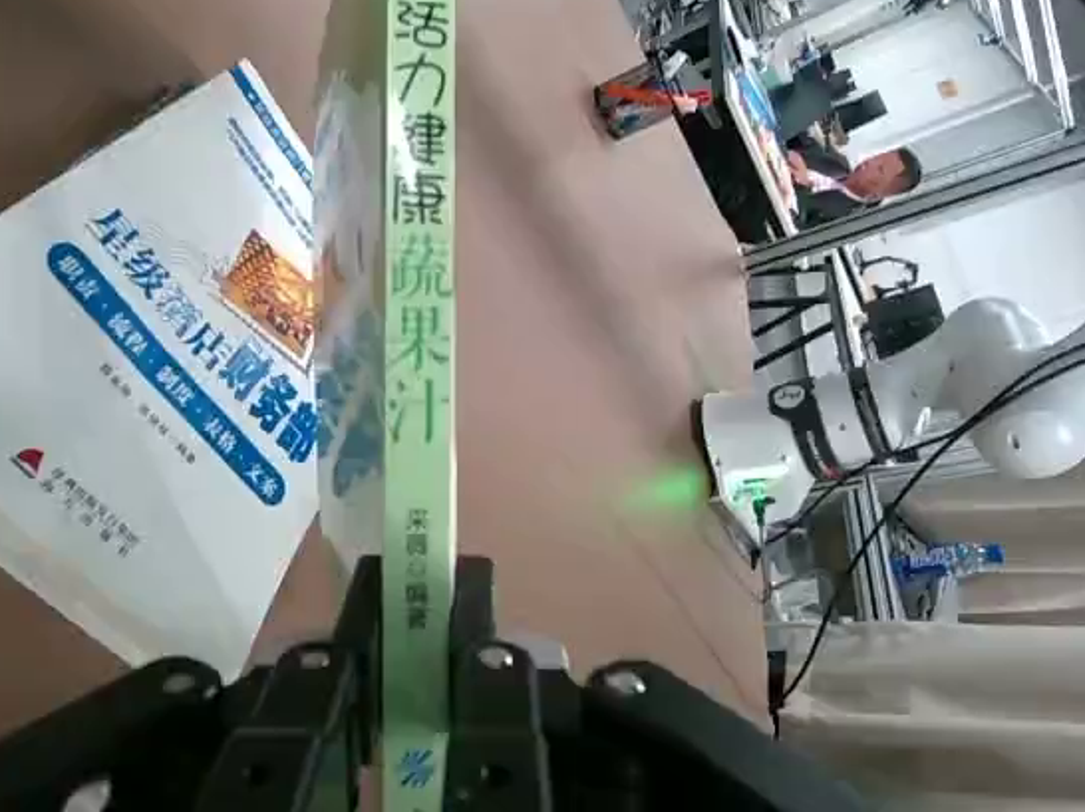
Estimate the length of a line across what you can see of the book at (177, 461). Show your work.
Actual size ≈ 17.5 cm
Endpoints: (12, 207), (269, 602)
Apparent size = √((269 − 12)² + (602 − 207)²) = 471 px
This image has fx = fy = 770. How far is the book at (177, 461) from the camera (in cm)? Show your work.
Depth = focal length × actual size / apparent size = 770 × 17.5 / 471 = 28.6 cm
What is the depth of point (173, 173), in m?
0.328
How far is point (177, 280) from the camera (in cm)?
31.6
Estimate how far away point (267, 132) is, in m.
0.384
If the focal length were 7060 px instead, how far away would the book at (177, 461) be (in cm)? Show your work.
Depth = focal length × actual size / apparent size = 7060 × 17.5 / 471 = 262.3 cm
